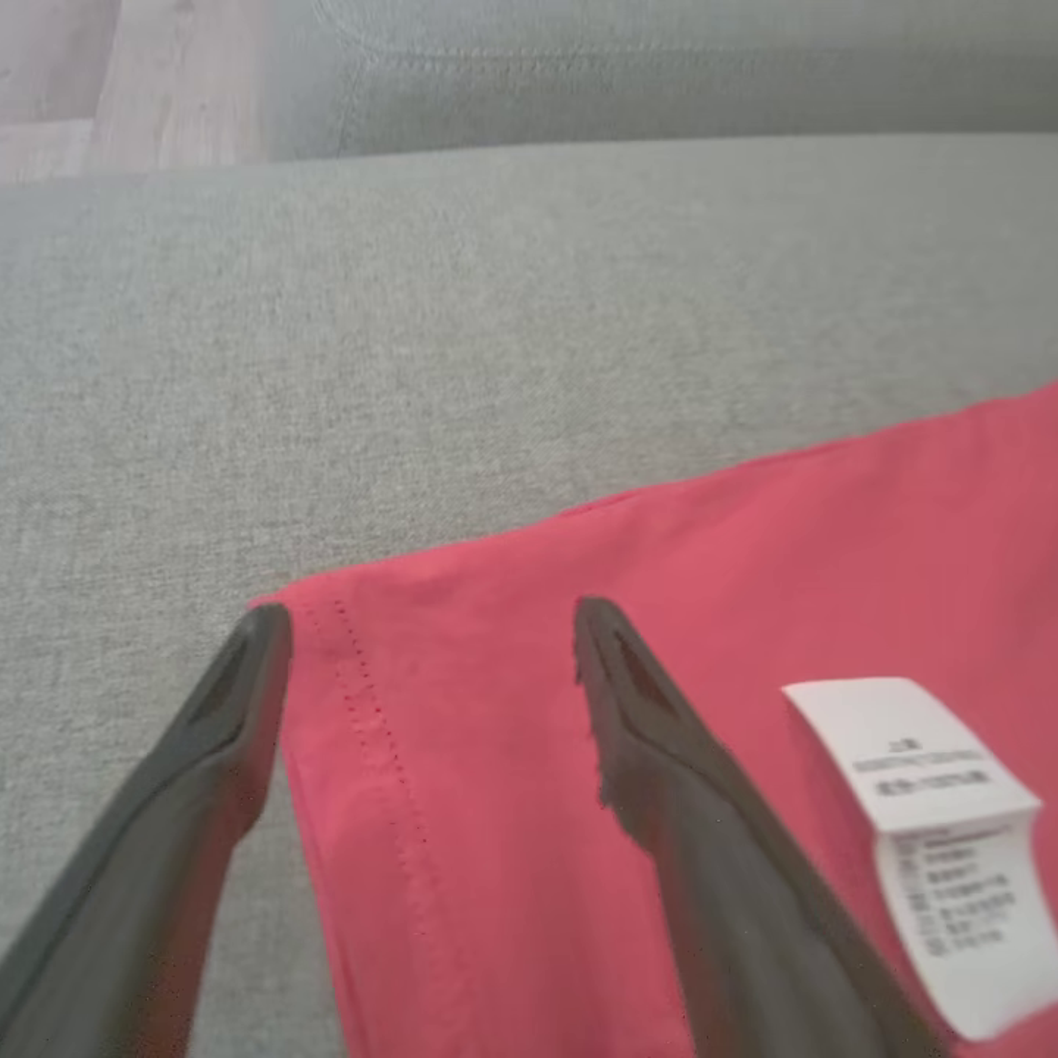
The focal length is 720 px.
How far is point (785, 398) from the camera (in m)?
0.176
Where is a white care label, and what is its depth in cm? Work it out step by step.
Position in the image: (948, 803)
Endpoints: (876, 867), (1032, 794)
Size in pixels = √((1032 - 876)² + (867 - 794)²) = 172 px
Real size ≈ 2.7 cm
Depth = focal length · real size / size in pixels = 720 · 2.7 / 172 = 11.3 cm
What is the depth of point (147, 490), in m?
0.166
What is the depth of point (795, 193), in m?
0.234
